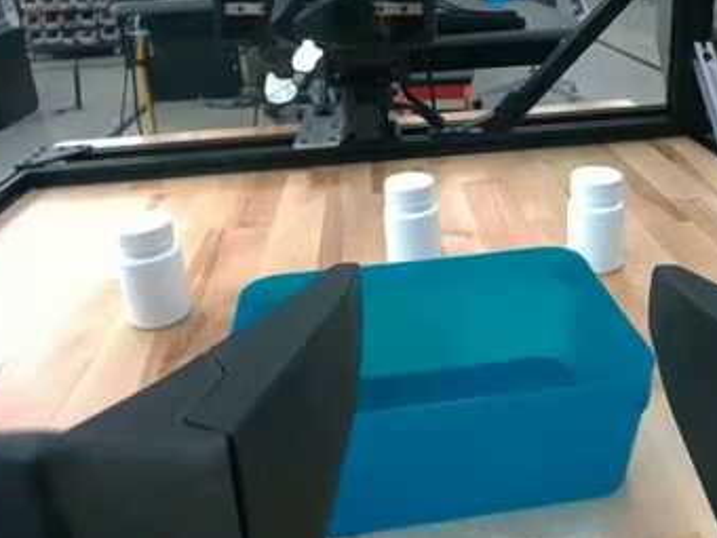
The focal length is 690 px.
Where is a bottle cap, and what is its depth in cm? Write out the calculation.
Pixel: (597, 180)
Endpoints: (570, 186), (625, 186)
Span in pixels = 625 - 570 = 55 px
Real span ≈ 4.6 cm
Distance from the camera = focal length · real span / span in pixels = 690 · 4.6 / 55 = 57.7 cm
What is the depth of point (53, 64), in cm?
504.2
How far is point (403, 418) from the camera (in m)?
0.301
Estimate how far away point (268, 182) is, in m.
0.880
